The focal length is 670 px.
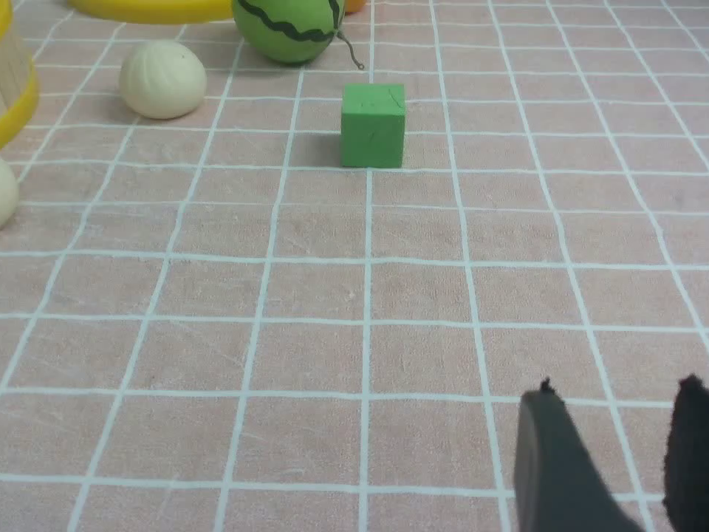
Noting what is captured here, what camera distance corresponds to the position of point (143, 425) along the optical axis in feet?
0.843

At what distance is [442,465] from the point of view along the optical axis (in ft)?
0.804

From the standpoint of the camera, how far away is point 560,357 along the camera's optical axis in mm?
283

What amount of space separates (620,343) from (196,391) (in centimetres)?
18.0

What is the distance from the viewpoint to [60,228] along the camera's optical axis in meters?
0.345

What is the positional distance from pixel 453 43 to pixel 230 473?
38.3 cm

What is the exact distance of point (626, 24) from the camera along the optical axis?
1.765ft

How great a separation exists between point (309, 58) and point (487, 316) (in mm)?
261

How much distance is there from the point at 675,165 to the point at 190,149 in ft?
0.930

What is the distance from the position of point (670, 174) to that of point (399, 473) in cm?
25.1

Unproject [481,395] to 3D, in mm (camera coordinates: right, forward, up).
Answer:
(51, 268, -52)

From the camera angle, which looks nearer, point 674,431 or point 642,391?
point 674,431

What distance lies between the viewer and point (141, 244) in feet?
1.099

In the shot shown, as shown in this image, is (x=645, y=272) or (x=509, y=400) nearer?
(x=509, y=400)

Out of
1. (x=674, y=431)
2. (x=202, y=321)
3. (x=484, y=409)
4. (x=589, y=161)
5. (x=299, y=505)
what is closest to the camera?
(x=674, y=431)

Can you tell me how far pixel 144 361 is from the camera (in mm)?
281

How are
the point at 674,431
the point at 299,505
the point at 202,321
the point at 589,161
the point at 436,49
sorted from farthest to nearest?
the point at 436,49 → the point at 589,161 → the point at 202,321 → the point at 299,505 → the point at 674,431

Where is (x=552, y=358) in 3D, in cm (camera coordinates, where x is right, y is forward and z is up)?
(8.3, 28.3, -3.9)

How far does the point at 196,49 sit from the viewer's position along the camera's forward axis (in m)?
0.498

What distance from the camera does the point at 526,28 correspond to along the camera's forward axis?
0.531 m

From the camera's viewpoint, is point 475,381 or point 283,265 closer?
point 475,381

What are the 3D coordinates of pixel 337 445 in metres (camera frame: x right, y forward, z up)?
(-0.007, 0.251, -0.067)

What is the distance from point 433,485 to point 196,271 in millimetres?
153
